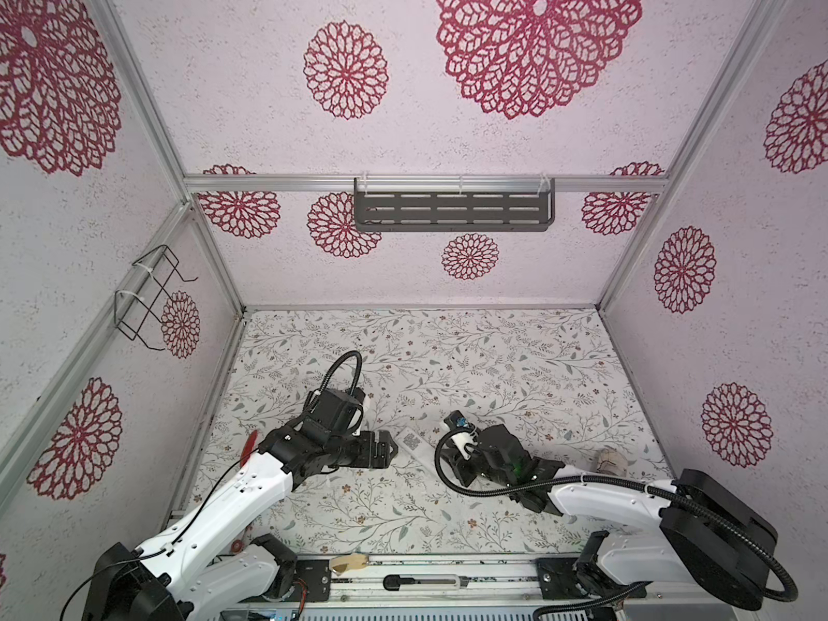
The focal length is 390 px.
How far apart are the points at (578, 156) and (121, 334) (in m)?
1.053
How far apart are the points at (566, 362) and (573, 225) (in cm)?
38.4
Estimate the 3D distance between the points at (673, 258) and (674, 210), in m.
0.120
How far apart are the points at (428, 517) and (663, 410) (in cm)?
68.1
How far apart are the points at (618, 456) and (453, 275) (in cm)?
66.3
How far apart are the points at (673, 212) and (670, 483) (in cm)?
78.2
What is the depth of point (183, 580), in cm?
41.9
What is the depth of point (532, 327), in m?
1.193
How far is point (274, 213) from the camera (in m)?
1.027
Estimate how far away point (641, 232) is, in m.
1.049
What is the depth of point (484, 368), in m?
1.088
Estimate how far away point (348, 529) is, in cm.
81.9
